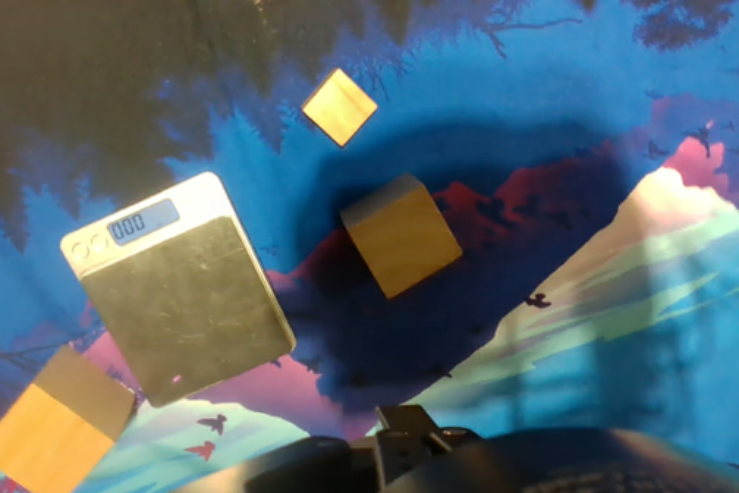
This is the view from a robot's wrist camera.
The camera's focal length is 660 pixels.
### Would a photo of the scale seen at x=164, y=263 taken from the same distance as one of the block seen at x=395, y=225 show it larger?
yes

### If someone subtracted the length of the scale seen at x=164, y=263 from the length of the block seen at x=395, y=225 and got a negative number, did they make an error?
no

